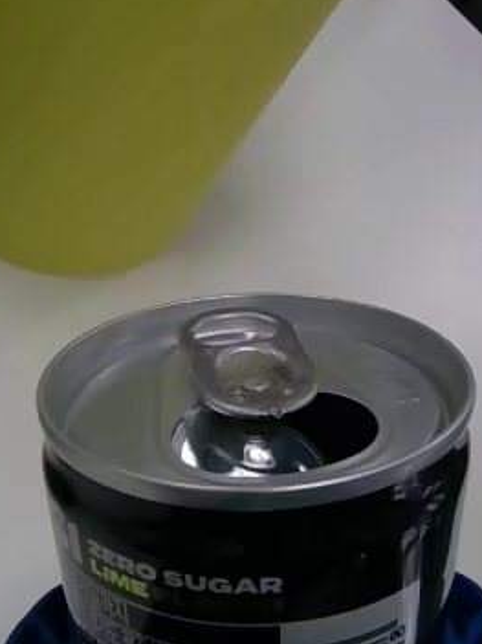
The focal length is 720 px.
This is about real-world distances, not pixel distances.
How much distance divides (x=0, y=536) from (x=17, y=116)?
16.9 centimetres

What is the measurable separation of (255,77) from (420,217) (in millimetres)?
273

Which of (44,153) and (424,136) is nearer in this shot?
(44,153)

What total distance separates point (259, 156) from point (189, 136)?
195 mm

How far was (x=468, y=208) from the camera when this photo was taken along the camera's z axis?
55.2 cm

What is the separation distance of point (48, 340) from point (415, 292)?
0.799ft

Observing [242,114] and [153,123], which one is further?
[242,114]

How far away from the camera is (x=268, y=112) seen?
517mm

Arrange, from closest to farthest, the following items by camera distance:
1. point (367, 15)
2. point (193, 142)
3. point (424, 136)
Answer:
point (193, 142)
point (424, 136)
point (367, 15)

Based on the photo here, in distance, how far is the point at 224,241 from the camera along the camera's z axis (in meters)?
0.435

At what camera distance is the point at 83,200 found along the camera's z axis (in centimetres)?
32.5

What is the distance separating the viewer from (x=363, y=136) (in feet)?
1.797

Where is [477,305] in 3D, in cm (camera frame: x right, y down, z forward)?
(16.5, -1.1, 49.5)

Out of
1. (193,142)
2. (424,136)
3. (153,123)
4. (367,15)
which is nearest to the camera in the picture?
(153,123)

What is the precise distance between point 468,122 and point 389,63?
0.278 feet

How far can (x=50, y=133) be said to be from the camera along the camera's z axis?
0.942ft

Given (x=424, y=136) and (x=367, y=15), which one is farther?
(x=367, y=15)

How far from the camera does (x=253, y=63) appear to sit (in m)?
0.270

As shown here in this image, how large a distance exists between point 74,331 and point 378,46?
0.411m

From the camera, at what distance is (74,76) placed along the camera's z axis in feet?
0.851

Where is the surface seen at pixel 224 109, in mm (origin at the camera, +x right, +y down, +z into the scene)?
(-6, -85, 291)

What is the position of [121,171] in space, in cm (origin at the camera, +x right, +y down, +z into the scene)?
(-5.0, -6.4, 31.0)

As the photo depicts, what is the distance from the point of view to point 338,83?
57.2 centimetres
